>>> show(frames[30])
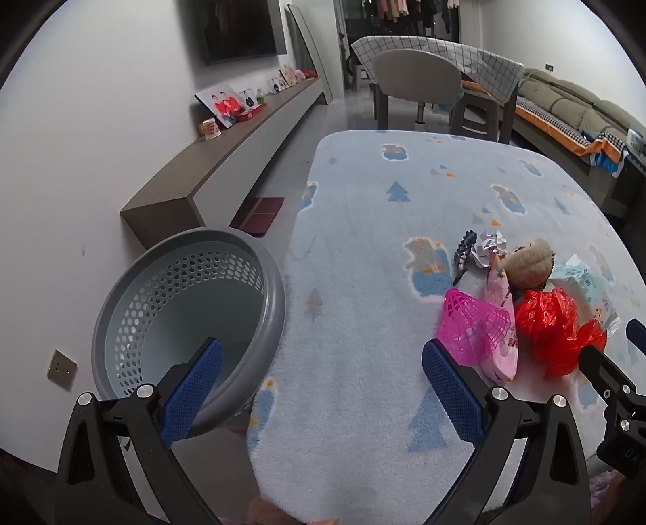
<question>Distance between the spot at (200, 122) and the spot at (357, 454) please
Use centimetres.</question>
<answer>roughly 129.5 cm</answer>
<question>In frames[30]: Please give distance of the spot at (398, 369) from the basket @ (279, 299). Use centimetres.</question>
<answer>They're about 12.4 cm apart.</answer>
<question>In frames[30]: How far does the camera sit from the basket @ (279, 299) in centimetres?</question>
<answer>About 22.7 cm.</answer>
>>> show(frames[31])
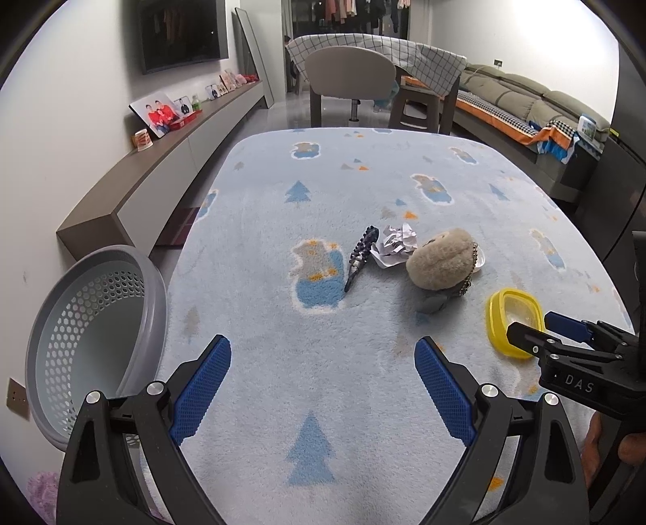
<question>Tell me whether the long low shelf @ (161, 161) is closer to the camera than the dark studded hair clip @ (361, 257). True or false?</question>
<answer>False.</answer>
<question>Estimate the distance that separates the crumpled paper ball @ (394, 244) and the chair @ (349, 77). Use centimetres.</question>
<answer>It comes to 87.6 cm.</answer>
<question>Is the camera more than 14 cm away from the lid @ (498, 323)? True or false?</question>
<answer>True.</answer>
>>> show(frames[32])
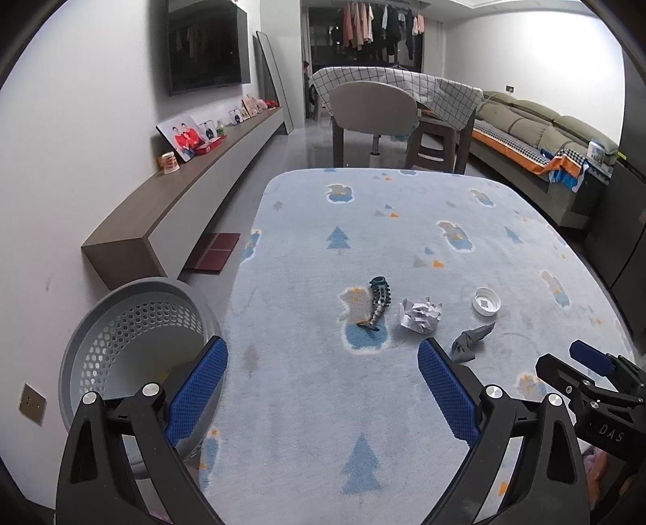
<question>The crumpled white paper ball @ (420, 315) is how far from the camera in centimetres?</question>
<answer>Depth: 24.2 cm.</answer>
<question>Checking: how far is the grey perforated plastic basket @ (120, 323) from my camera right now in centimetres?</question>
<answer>I'd say 28.5 cm.</answer>
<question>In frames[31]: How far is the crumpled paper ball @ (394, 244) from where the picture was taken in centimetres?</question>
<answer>I'd estimate 22.7 cm.</answer>
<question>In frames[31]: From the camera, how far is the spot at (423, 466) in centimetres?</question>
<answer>Its depth is about 12.0 cm.</answer>
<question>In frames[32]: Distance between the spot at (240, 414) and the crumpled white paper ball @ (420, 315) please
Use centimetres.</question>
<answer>Straight line: 20.1 cm.</answer>
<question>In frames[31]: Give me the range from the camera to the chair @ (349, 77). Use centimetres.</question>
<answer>73.3 cm or so.</answer>
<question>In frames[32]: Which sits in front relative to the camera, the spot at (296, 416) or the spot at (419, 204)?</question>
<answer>The spot at (296, 416) is the nearer one.</answer>
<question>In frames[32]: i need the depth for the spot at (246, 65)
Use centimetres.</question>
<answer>About 161.9 cm from the camera.</answer>
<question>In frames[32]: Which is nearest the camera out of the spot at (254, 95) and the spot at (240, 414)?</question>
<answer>Should be the spot at (240, 414).</answer>
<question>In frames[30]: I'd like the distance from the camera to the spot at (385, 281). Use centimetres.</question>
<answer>Roughly 24.3 cm.</answer>
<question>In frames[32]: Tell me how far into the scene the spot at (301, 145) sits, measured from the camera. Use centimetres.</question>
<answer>About 235.7 cm.</answer>
